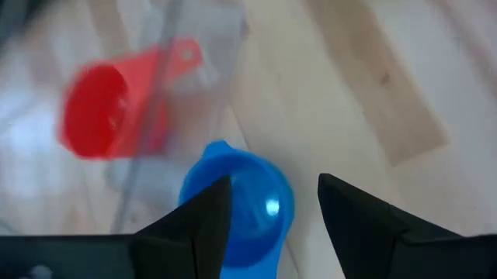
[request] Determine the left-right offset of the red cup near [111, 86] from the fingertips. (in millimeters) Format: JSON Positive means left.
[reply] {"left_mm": 143}
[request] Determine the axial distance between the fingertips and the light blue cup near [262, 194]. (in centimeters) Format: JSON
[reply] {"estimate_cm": 7.5}
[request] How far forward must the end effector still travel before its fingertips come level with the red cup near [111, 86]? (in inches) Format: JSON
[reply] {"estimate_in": 5.7}
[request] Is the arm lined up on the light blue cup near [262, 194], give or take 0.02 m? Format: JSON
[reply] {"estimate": false}
